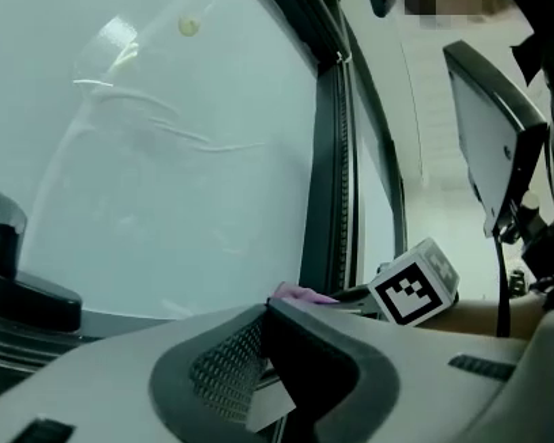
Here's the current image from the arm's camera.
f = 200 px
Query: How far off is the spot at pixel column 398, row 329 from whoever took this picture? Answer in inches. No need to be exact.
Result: roughly 3 inches
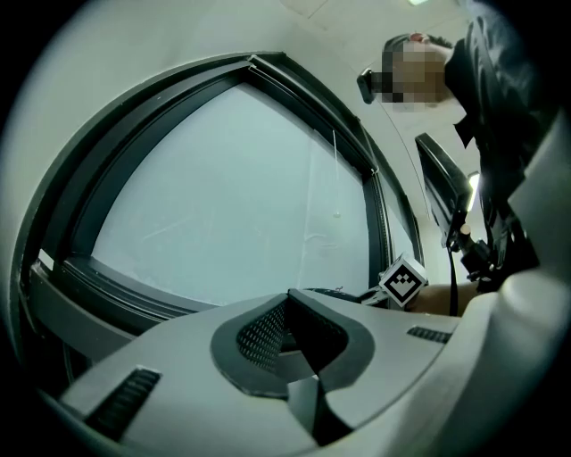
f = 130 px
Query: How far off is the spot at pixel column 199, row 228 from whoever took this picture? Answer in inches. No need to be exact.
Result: roughly 8 inches
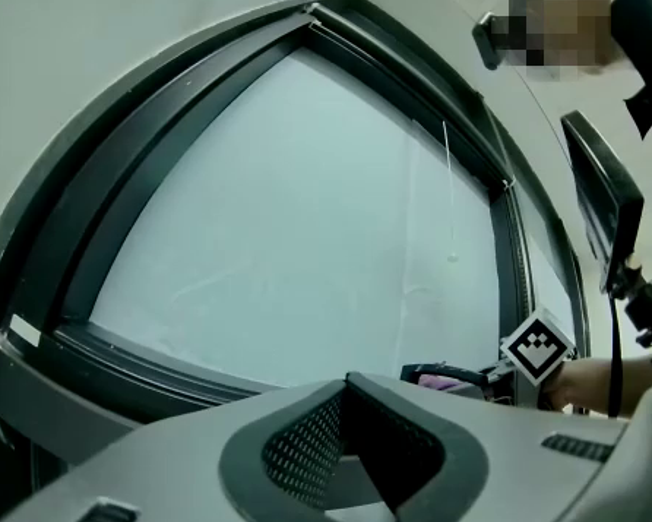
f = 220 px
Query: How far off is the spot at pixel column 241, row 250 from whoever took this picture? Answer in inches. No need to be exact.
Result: roughly 11 inches
